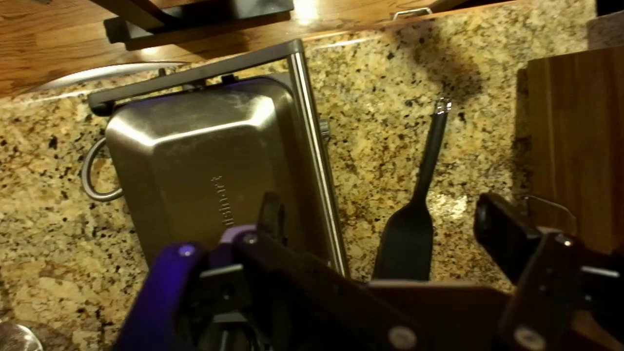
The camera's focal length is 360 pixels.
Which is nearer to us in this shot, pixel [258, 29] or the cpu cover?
Cpu cover not visible

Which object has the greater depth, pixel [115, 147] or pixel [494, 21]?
Pixel [494, 21]

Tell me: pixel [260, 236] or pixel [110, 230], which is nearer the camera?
Pixel [260, 236]

